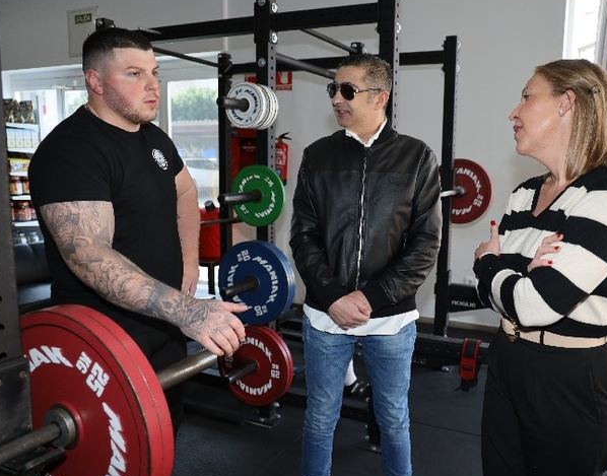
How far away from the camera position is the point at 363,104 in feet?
5.46

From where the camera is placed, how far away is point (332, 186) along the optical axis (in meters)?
1.67

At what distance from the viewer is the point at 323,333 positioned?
166 cm

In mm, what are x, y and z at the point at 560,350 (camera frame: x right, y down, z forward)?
(499, 219, 1124)

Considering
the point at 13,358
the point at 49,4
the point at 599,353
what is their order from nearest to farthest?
the point at 13,358
the point at 599,353
the point at 49,4

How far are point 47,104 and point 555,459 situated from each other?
18.7 ft

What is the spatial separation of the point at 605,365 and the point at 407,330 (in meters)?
0.64

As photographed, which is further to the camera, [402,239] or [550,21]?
[550,21]

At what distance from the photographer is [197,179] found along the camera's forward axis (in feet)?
16.6

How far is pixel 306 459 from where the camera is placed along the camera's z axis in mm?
1695

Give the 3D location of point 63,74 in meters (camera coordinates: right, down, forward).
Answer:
(-2.27, -1.55, 5.48)

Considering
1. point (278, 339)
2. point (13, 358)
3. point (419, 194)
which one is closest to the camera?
point (13, 358)

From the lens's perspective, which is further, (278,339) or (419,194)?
(278,339)

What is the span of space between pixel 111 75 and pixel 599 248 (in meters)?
1.09

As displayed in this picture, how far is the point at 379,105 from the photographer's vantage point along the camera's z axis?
66.6 inches

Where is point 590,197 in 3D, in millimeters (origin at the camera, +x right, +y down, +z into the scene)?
(535, -76, 1085)

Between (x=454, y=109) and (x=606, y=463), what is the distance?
7.18ft

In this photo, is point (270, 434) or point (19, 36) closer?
point (270, 434)

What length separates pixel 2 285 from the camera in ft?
2.25

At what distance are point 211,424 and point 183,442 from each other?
0.18 m

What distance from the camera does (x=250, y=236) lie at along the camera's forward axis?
15.2 feet

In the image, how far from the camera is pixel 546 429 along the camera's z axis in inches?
44.9

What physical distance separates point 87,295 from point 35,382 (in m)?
0.47
